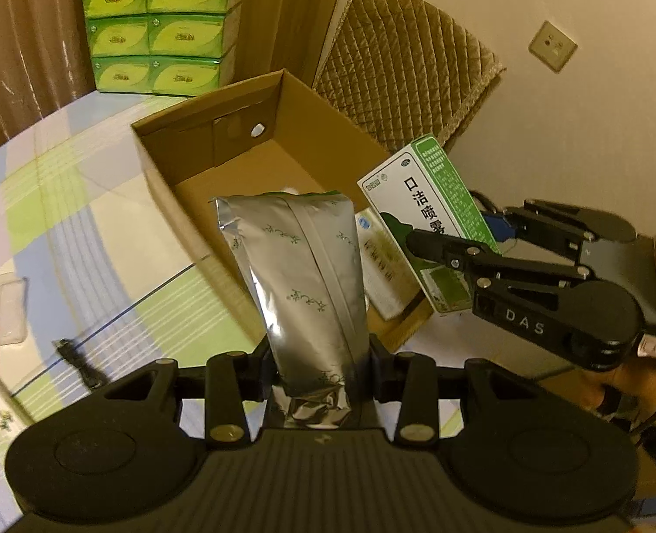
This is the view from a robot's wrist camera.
Need to know if pixel (434, 293) is further from the camera than pixel (67, 199). Return a boolean. Answer: False
Need to know if pixel (259, 468) is further from the camera than pixel (347, 295). Return a boolean. Answer: False
Need to know if pixel (250, 497) is further from the camera than pixel (341, 133). Return a boolean. Answer: False
camera to pixel (505, 100) distance pls
Use centimeters. Roughly is fine. Number only. Answer: 56
